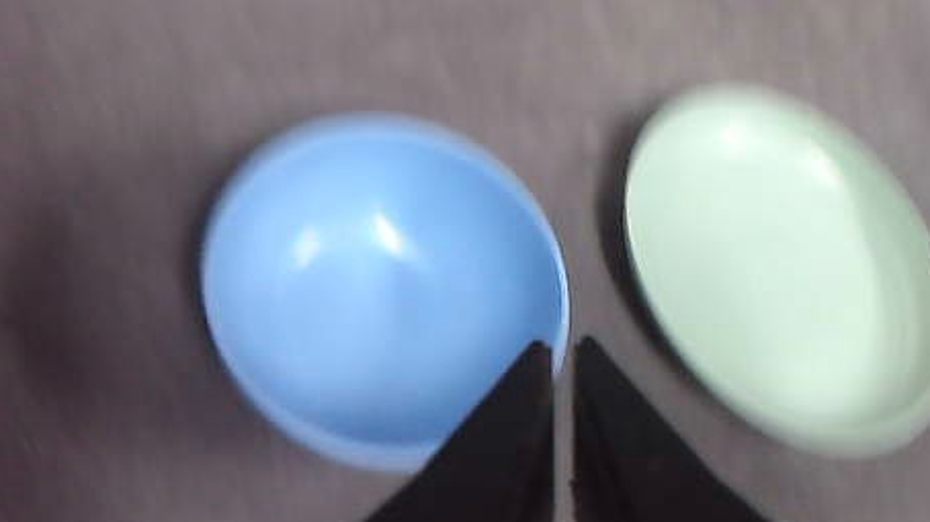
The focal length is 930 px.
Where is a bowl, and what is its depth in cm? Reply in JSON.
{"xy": [382, 265], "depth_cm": 39.1}
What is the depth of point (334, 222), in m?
0.386
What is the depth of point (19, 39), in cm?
38.5
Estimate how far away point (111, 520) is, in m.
0.310
